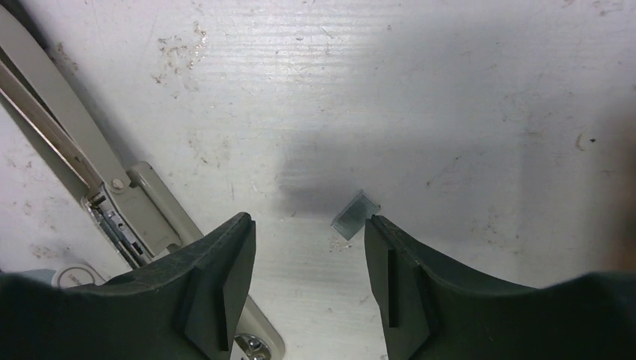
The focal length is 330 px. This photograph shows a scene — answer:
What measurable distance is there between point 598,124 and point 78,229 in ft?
0.948

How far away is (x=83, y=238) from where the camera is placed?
21.0 cm

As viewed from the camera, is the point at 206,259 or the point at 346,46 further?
the point at 346,46

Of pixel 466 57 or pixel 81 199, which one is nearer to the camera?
pixel 466 57

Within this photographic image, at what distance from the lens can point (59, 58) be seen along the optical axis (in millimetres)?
171

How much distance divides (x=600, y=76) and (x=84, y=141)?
235 millimetres

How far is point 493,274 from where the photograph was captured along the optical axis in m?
0.168

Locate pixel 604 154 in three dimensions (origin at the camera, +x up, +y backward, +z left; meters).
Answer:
(0.011, -0.141, -0.127)

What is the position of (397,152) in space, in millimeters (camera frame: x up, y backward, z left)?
(13, -157, -39)

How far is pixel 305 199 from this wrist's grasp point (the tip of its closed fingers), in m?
0.025

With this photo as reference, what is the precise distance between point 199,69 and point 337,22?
2.80 inches

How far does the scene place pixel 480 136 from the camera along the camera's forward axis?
148mm

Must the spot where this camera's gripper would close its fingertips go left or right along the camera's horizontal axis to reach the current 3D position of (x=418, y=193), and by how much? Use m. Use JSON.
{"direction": "right", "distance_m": 0.054}

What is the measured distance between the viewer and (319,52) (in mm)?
148

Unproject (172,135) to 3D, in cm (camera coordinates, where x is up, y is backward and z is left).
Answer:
(2.4, -17.4, 7.7)

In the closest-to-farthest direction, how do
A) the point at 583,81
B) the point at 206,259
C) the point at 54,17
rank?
the point at 206,259
the point at 583,81
the point at 54,17

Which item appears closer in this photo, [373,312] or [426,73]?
[426,73]

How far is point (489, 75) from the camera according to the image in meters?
0.139

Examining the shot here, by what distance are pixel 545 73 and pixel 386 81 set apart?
0.066 m

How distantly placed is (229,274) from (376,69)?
0.346 ft

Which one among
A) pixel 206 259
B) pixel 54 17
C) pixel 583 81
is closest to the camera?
pixel 206 259

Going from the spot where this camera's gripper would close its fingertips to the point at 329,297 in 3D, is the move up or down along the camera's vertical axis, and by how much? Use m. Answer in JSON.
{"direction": "down", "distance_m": 0.051}

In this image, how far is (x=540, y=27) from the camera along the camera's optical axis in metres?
0.130

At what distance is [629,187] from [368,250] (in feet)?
0.392

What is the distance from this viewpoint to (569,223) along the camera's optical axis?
0.153 m

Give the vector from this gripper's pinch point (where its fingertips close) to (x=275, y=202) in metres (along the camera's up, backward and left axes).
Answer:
(0.006, -0.027, 0.019)

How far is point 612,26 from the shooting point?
0.413 ft
